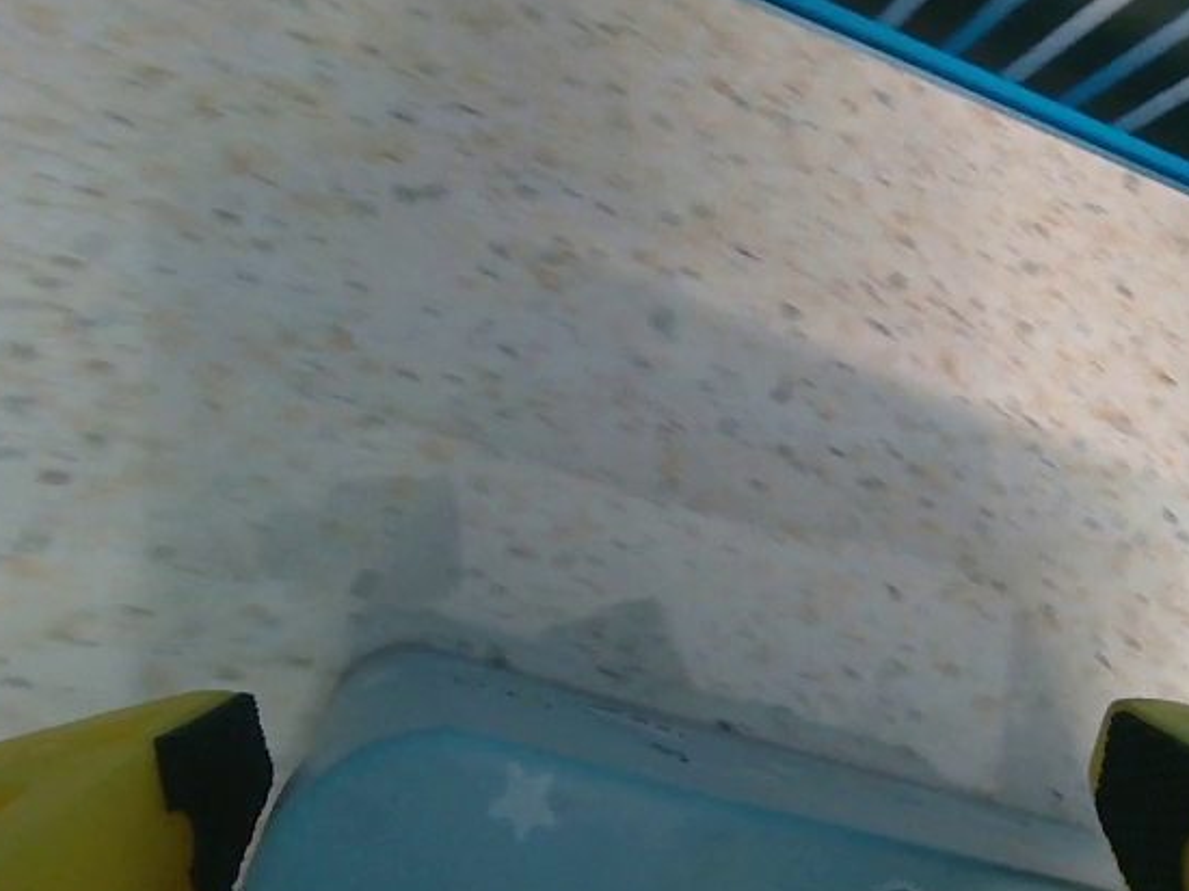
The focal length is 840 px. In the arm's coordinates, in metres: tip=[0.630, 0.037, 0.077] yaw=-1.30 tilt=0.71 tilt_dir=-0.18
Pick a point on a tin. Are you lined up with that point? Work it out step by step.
Tin: pixel (621, 866)
Spot straight below the gripper: (559, 673)
Offset right in the image ~ 0.000 m
Offset up in the image ~ -0.020 m
Image right, in the arm's axes = (cos(yaw), sin(yaw)) = (cos(-1.30), sin(-1.30)) = (0.267, -0.964)
Image up, in the arm's axes = (-sin(yaw), cos(yaw)) = (0.964, 0.267)
Move = offset right * image right + offset up * image up = 0.000 * (0.267, -0.964) + (-0.020) * (0.964, 0.267) = (-0.019, -0.005) m
Target = tip + move = (0.630, 0.037) + (-0.019, -0.005) = (0.611, 0.032) m
Distance to move = sqrt((-0.019)**2 + (-0.005)**2) = 0.01965 m
Lined up (within 0.02 m)? 0.01965 < 0.02, so yes
